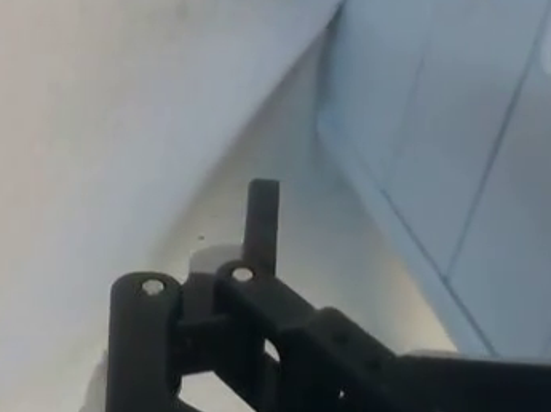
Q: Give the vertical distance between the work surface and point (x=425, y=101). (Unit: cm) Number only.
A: 11
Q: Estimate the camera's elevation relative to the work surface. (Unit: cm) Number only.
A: 46
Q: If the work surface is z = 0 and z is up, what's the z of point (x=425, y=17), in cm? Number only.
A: 9
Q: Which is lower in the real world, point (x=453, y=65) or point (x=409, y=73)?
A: point (x=409, y=73)
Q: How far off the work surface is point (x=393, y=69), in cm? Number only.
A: 7
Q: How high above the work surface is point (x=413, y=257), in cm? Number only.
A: 14
